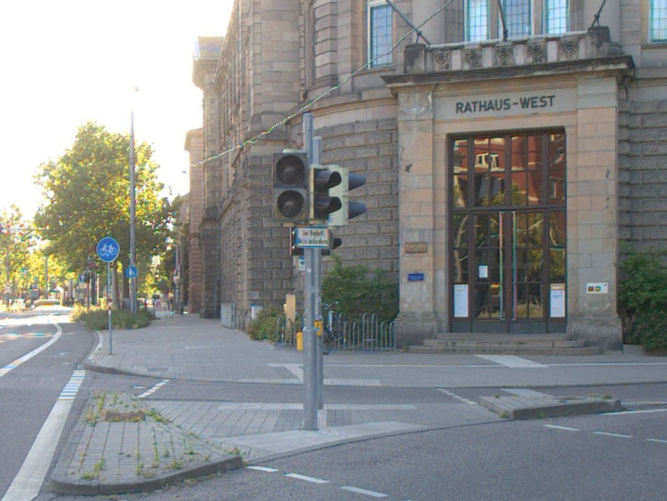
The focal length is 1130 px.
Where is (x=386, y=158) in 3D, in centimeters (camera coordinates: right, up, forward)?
(147, 247, 3248)

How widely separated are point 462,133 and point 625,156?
4183 millimetres

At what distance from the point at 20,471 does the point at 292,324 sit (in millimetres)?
22057

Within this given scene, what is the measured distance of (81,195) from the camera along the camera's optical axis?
71399mm

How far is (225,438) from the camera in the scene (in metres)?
12.1

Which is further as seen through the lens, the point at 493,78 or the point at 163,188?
the point at 163,188

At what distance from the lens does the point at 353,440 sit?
39.6 feet

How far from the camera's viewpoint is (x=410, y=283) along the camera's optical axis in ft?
100

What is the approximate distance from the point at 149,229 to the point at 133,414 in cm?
5800

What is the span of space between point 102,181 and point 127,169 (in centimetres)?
535

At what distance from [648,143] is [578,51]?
302cm

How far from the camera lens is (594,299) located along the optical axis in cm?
2909

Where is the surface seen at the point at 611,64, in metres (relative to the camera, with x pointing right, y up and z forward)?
(6.79, 4.35, 28.86)

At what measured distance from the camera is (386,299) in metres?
32.1

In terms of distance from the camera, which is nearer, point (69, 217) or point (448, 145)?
point (448, 145)

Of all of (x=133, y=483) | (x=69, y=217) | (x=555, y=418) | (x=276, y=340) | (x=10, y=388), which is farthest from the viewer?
(x=69, y=217)

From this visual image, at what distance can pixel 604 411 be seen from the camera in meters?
15.2

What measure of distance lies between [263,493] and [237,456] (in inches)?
59.4

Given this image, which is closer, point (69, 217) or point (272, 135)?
point (272, 135)

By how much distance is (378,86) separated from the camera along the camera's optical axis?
33.2 m

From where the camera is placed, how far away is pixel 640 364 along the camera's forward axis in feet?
88.0

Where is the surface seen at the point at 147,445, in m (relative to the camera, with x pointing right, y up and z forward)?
(-1.76, -1.76, 10.63)

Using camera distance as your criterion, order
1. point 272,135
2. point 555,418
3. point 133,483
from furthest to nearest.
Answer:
point 272,135
point 555,418
point 133,483
